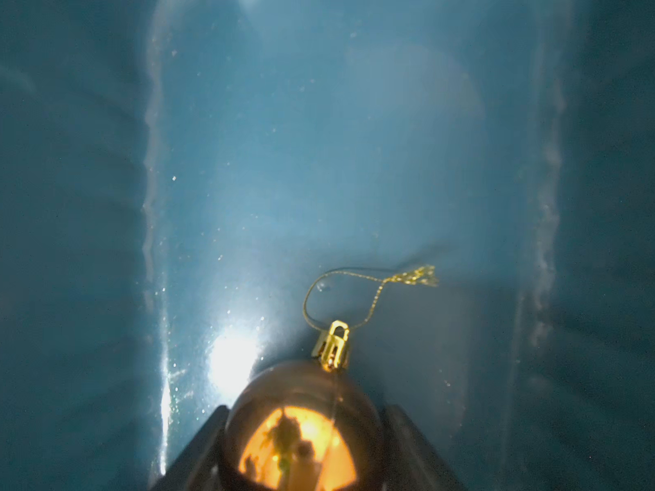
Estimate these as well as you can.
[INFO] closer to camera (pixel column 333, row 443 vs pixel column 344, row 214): Pixel column 333, row 443.
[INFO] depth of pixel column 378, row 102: 10.3 cm.
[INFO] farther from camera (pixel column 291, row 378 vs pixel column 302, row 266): Pixel column 302, row 266.
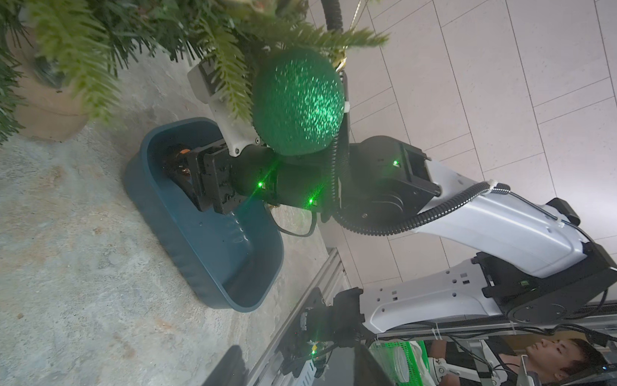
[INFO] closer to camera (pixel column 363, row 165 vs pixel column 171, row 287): Pixel column 363, row 165.
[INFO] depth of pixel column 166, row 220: 27.7 cm.
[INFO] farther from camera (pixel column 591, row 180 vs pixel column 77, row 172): Pixel column 591, row 180.
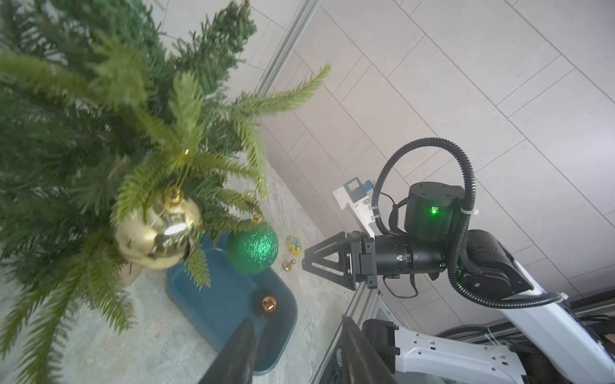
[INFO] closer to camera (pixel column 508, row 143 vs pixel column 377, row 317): Pixel column 508, row 143.
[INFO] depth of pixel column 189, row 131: 10.9 cm.
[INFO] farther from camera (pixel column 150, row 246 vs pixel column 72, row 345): Pixel column 72, row 345.
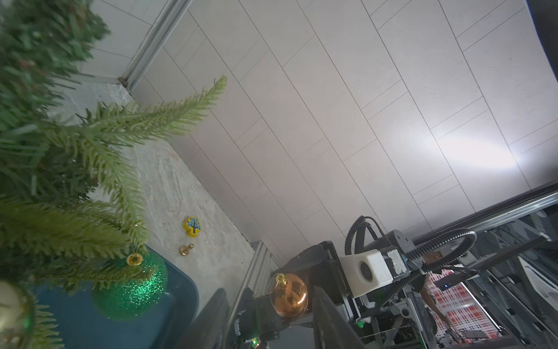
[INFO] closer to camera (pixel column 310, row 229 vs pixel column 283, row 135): Pixel column 283, row 135.
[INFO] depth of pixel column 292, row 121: 61.9 cm.
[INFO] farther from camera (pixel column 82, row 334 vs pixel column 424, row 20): Pixel column 424, row 20.
